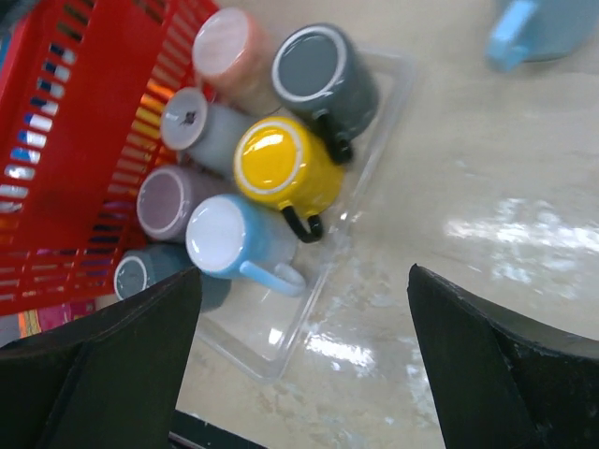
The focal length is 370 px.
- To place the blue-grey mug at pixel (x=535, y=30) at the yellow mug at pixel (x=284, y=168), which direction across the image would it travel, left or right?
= left
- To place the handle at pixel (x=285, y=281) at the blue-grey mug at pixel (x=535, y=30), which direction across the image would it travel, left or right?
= right
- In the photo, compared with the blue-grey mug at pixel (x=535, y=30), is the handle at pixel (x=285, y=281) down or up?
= down
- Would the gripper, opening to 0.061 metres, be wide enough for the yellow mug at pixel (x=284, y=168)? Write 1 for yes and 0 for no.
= 0
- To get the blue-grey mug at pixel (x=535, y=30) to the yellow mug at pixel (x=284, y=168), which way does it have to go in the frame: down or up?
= down
